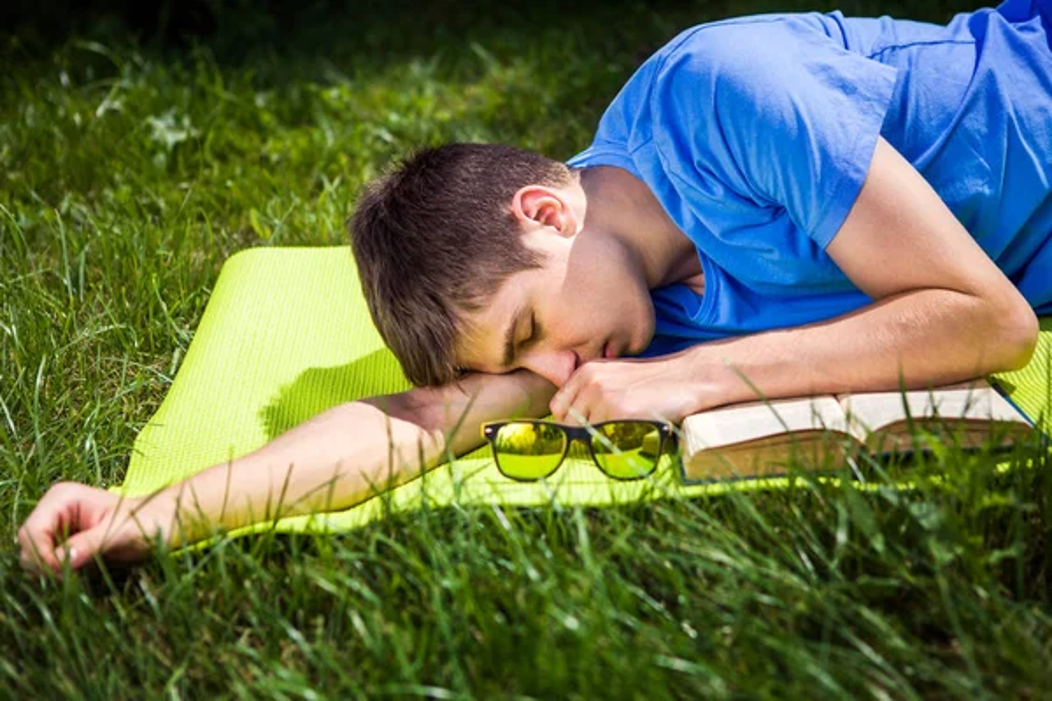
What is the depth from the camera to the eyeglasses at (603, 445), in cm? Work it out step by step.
Opposite edges: (485, 439), (671, 439)
Physical size parallel to the image plane ≈ 38.1 cm
Size in the image = 671 − 485 = 186 px
Focal length ≈ 1180 px
Depth = focal length × physical size / size in the image = 1180 × 38.1 / 186 = 241.7 cm
